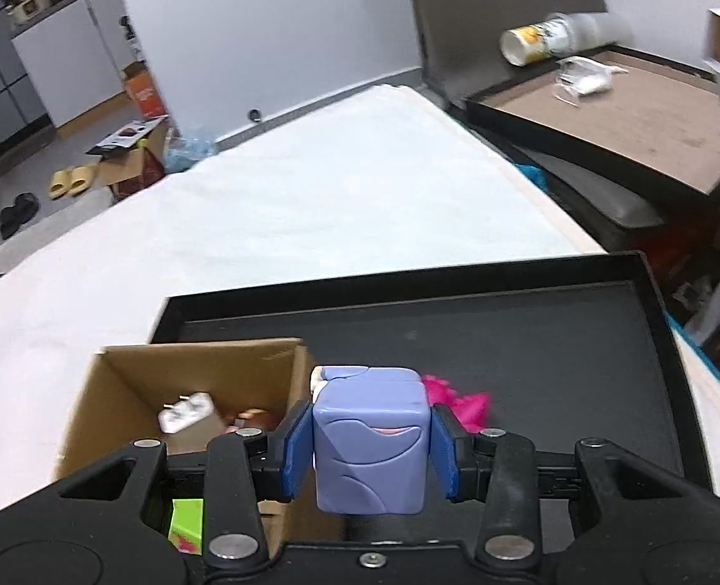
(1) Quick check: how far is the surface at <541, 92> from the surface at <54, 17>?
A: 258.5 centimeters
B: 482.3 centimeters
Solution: A
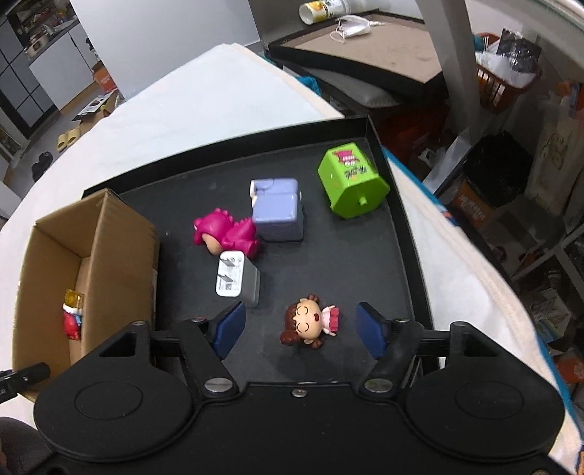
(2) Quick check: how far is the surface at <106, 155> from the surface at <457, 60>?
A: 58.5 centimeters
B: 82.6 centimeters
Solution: A
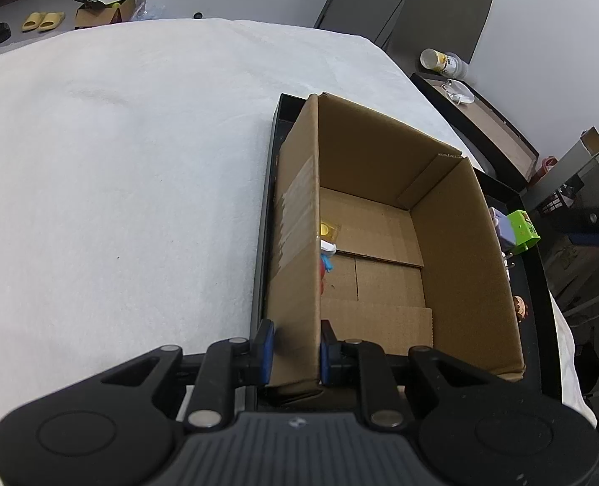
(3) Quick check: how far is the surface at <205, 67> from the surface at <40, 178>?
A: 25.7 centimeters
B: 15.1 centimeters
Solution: A
